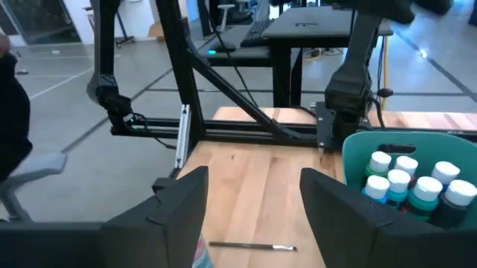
Q1. To head to the teal bin @ (437, 146), should the blue bottle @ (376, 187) move down or up in the image?
A1. up

Q2. Which way, right or left, should the teal bin @ (437, 146) be shifted to be centred horizontally in the image?
A2. left

Q3. Will a move to the left bring the gripper farther from the blue bottle?
A3. yes

